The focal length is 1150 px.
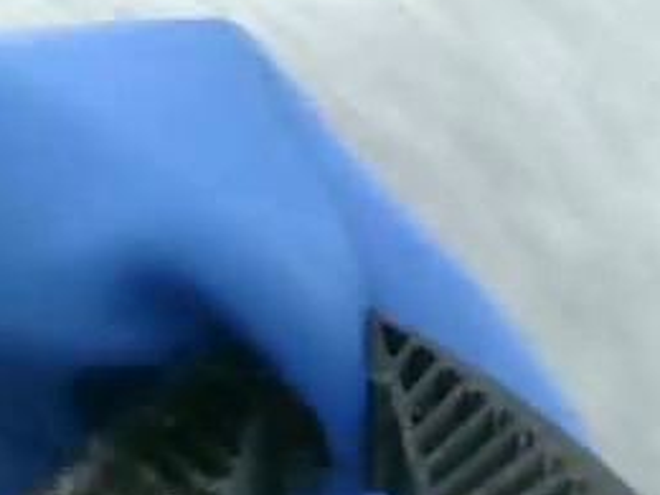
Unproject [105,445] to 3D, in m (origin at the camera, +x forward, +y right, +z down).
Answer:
(0.105, -0.020, 0.017)

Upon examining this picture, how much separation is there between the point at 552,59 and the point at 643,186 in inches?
1.16

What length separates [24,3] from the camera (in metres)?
0.22

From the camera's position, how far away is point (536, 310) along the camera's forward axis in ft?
0.65

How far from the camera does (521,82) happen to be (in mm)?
210

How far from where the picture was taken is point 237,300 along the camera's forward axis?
118 mm

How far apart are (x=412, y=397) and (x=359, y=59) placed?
111mm

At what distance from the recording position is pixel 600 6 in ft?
0.70

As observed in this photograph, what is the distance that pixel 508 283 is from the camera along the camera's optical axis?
0.20 m

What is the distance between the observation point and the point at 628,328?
19.6 centimetres

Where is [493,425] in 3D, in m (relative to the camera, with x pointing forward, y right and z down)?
(0.109, 0.016, 0.017)

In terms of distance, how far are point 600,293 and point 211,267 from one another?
0.10 m

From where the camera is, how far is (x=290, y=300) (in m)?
0.12

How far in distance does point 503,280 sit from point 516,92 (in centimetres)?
3.6

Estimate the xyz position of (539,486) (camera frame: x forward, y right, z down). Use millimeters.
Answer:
(100, 18, 21)

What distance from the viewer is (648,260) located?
0.20 m

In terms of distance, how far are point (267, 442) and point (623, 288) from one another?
104 mm
